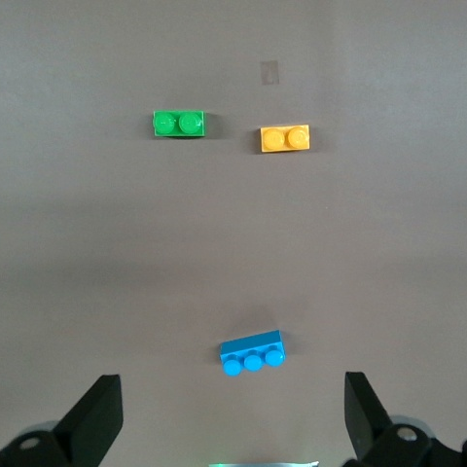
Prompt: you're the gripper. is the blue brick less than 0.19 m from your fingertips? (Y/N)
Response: N.

